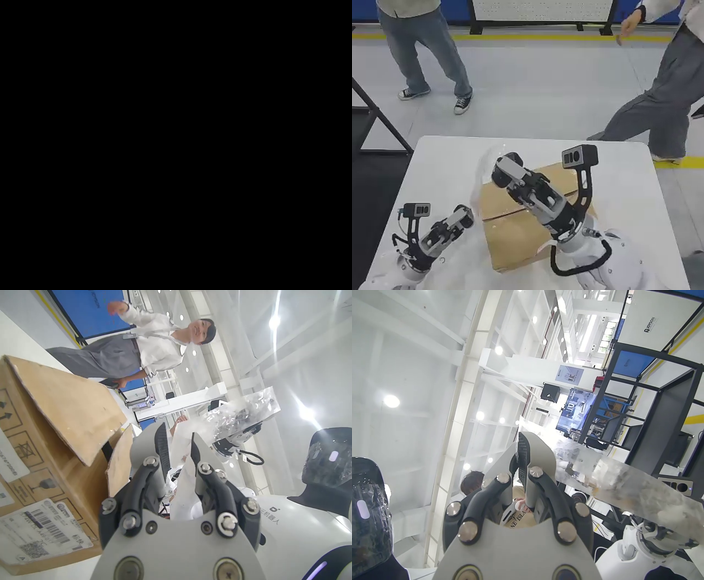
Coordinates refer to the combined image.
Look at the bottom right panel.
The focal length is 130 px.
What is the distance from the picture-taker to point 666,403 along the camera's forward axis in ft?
1.990

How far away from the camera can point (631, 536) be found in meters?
0.289

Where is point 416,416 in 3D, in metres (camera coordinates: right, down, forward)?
(-2.226, -0.380, 2.563)

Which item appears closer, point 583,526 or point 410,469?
point 583,526

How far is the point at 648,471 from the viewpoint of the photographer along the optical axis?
0.552m

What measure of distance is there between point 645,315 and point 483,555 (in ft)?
8.064

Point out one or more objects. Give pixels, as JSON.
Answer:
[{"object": "clear plastic bag", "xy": [627, 481]}]

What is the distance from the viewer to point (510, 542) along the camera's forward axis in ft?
0.176

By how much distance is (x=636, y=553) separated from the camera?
0.270 metres

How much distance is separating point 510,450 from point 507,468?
0.021m

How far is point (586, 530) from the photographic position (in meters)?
0.060

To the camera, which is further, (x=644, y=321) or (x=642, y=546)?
(x=644, y=321)

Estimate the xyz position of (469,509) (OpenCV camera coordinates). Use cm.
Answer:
(-2.8, 3.7, 6.4)

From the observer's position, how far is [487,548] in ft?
0.167

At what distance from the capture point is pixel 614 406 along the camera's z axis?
2.631 metres

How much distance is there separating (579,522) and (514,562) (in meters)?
0.035

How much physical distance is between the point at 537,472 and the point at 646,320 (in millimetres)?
2434

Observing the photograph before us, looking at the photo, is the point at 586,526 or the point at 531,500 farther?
the point at 531,500
